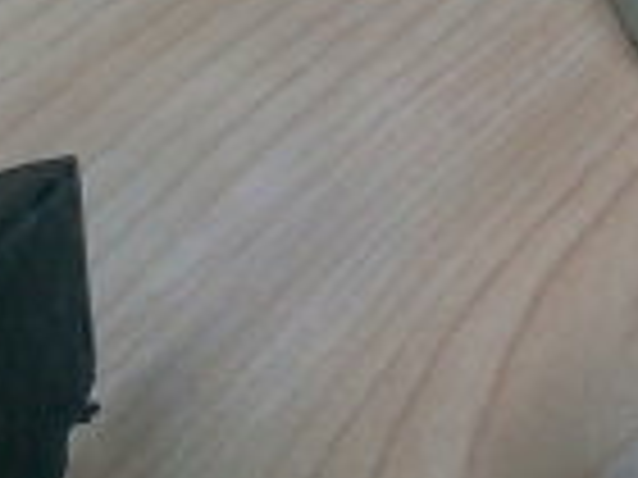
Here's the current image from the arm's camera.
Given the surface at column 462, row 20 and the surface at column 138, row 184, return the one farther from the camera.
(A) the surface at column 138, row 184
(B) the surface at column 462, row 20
(B)
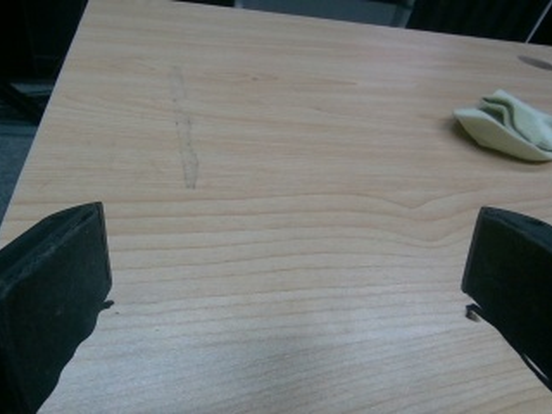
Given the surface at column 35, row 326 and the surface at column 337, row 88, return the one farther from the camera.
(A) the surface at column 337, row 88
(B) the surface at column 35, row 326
(A)
